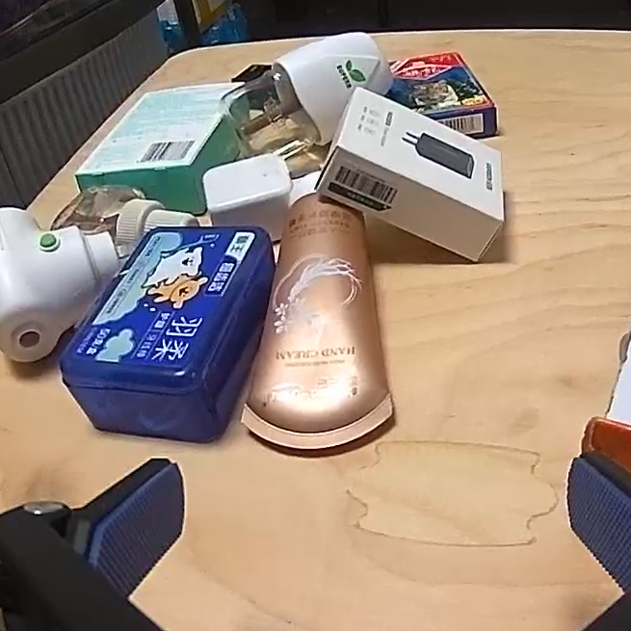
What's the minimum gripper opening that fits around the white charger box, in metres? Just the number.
0.076
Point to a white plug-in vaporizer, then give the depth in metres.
(23,275), 0.264 metres
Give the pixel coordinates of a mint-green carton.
(153,144)
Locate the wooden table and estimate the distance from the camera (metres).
(465,515), 0.210 metres
